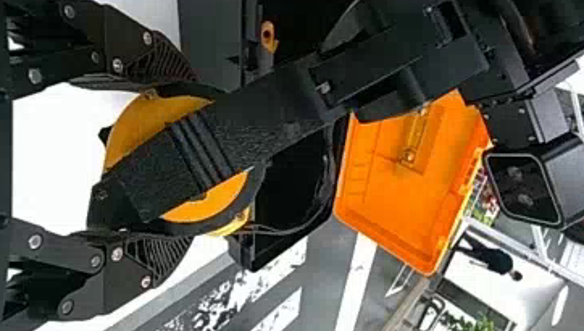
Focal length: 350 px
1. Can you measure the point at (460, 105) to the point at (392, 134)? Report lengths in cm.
11.0 cm.
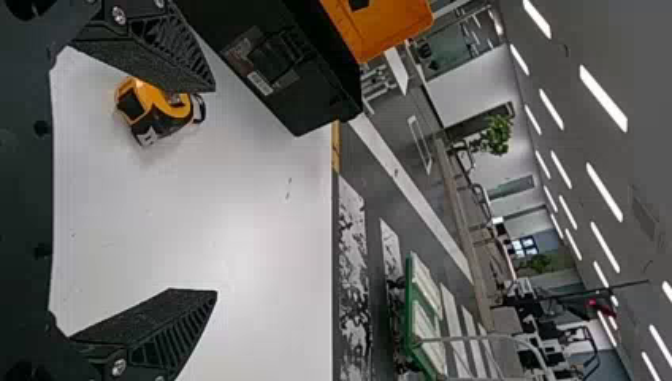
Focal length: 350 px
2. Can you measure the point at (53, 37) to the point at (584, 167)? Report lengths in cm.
850.4 cm.
